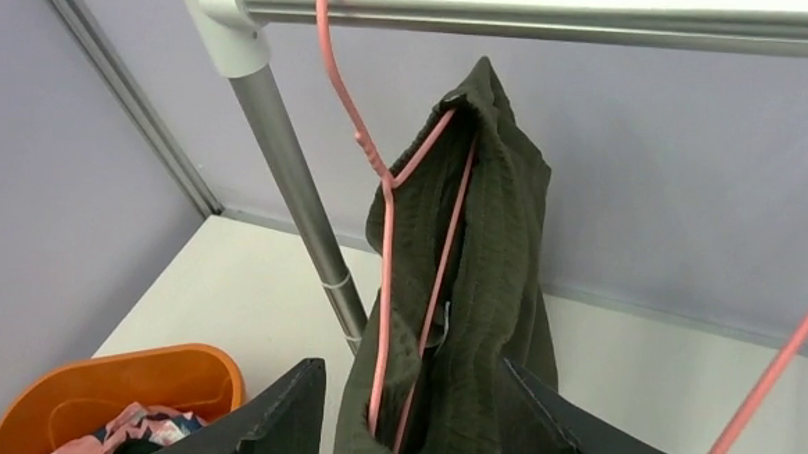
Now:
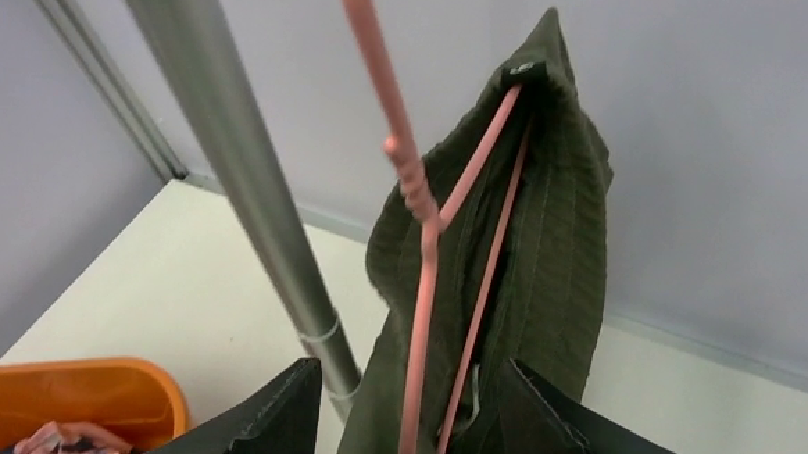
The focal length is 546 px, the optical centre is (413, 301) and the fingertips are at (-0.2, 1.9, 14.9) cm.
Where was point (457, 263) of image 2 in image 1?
[429, 231]
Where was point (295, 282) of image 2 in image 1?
[318, 239]
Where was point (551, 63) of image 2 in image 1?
[475, 93]
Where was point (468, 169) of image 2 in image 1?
[415, 157]
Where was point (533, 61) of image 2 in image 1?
[462, 92]
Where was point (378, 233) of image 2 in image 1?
[372, 214]
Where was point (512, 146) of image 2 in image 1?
[461, 151]
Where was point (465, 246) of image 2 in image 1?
[434, 220]
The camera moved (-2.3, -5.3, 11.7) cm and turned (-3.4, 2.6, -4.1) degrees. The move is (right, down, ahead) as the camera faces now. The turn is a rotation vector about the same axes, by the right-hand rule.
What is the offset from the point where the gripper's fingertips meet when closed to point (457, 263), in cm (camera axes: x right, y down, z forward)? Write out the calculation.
Same point in image 1: (429, 231)
Lens distortion: small
Corrected for the turn = (429, 231) rotated by (3.4, -2.6, 4.1) degrees = (410, 198)
Parallax in y = 198 - 263 = -65 px
Pixels from centre = 198 - 301 = -103 px
Depth = (focal length * move down - pixels from centre * move ahead) / parallax = (546 * (-5.3) - (-103) * 11.7) / (-65) = (-2893.8 - (-1205.1)) / (-65) = -1688.7 / (-65) = 26.0 cm
Right of the camera = (x - centre x) * depth / focal length = (457 - 413) * 26.0 / 546 = 2.1 cm
Down from the camera = (y - centre y) * depth / focal length = (263 - 301) * 26.0 / 546 = -1.8 cm
From the fingertips = (right, down, depth) - fingertips = (2.1, -1.8, 26.0) - (-0.2, 1.9, 14.9) = (2.3, -3.7, 11.1) cm
If I closed now, would that point be between the fingertips? no
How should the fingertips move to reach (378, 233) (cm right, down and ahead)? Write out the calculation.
Same point in image 1: (372, 214)
Lens distortion: small
Corrected for the turn = (372, 214) rotated by (3.4, -2.6, 4.1) degrees = (354, 176)
Parallax in y = 176 - 233 = -57 px
Pixels from centre = 176 - 301 = -125 px
Depth = (focal length * move down - pixels from centre * move ahead) / parallax = (546 * (-5.3) - (-125) * 11.7) / (-57) = (-2893.8 - (-1462.5)) / (-57) = -1431.3 / (-57) = 25.1 cm
Right of the camera = (x - centre x) * depth / focal length = (378 - 413) * 25.1 / 546 = -1.6 cm
Down from the camera = (y - centre y) * depth / focal length = (233 - 301) * 25.1 / 546 = -3.1 cm
From the fingertips = (right, down, depth) - fingertips = (-1.6, -3.1, 25.1) - (-0.2, 1.9, 14.9) = (-1.4, -5.0, 10.2) cm
If I closed now, would that point be between the fingertips? no
